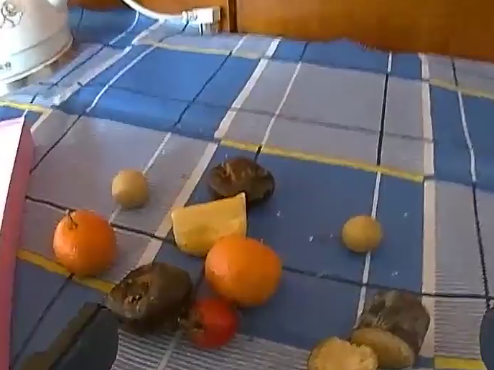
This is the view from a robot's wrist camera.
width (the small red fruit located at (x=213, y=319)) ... 1.0 inches.
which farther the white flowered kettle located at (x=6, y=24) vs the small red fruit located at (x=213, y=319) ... The white flowered kettle.
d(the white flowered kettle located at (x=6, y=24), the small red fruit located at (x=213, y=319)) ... 15.3 inches.
